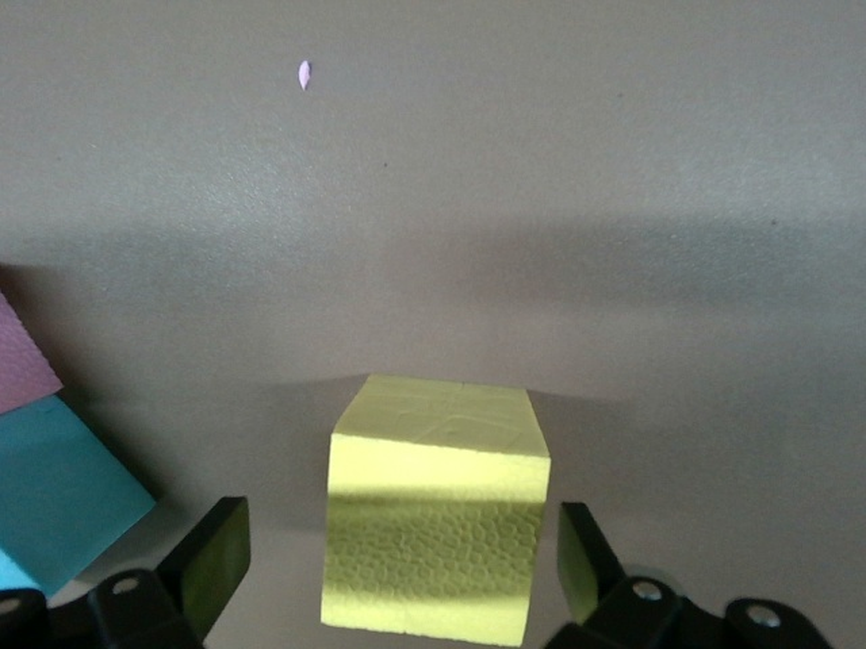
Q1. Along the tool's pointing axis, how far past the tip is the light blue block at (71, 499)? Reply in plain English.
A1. The forward offset of the light blue block at (71, 499) from the gripper's fingertips along the gripper's axis is 2.3 cm.

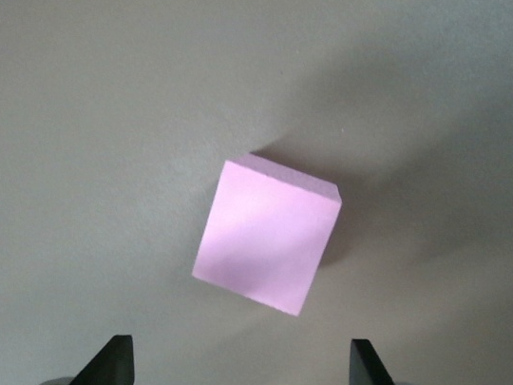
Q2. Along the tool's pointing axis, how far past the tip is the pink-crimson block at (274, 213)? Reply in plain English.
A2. The forward offset of the pink-crimson block at (274, 213) from the gripper's fingertips along the gripper's axis is 2.0 cm.

